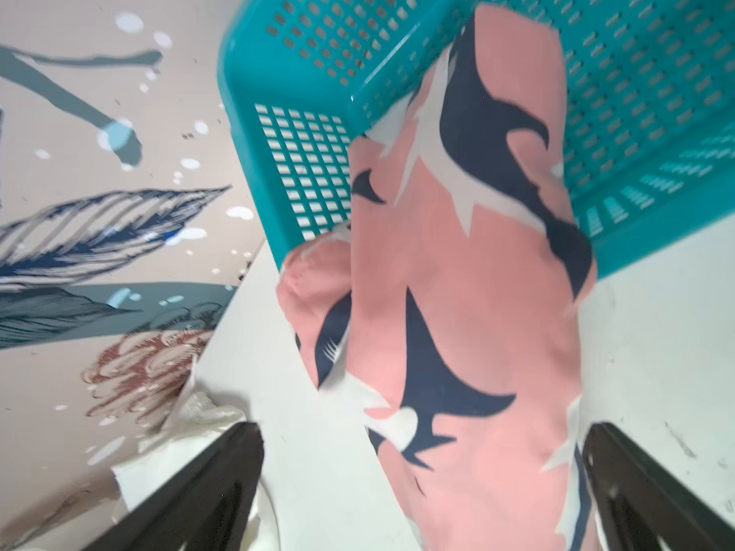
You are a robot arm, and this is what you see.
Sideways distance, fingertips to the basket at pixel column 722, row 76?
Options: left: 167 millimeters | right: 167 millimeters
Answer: right: 167 millimeters
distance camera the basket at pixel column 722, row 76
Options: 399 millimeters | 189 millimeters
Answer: 189 millimeters
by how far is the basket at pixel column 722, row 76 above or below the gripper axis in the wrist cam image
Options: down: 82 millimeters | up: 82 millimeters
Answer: up: 82 millimeters
